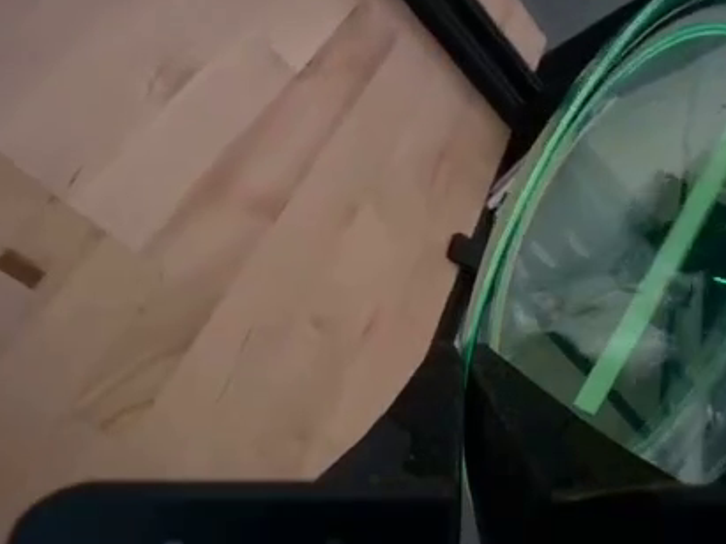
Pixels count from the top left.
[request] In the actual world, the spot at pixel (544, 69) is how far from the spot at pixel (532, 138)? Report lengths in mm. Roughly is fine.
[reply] The spot at pixel (544, 69) and the spot at pixel (532, 138) sit about 121 millimetres from each other.
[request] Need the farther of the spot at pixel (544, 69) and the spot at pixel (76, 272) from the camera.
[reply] Of the spot at pixel (544, 69) and the spot at pixel (76, 272), the one with the larger depth is the spot at pixel (544, 69).
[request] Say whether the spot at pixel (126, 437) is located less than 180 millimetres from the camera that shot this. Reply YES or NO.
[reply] NO.
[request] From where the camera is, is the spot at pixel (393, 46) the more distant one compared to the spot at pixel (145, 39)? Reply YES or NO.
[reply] YES.
